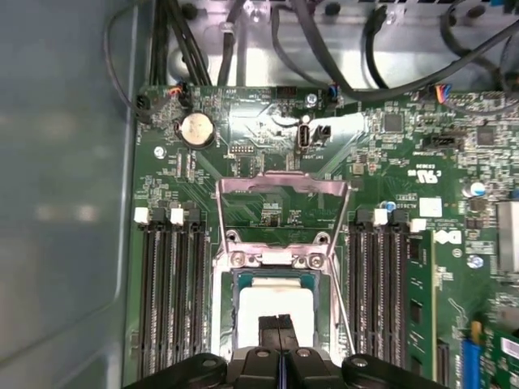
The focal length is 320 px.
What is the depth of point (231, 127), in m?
0.203
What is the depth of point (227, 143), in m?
0.202
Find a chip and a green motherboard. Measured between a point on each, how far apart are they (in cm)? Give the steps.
Chip: pixel (393, 123), depth ≈ 20.2 cm
Green motherboard: pixel (430, 172), depth ≈ 19.9 cm
Difference in the image plane ≈ 3.8 cm
Depth difference = 20.2 − 19.9 = 0.3 cm
Distance = √(difference in the image plane² + depth difference²) = √(3.8² + 0.3²) = 3.8 cm
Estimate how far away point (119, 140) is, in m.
0.188
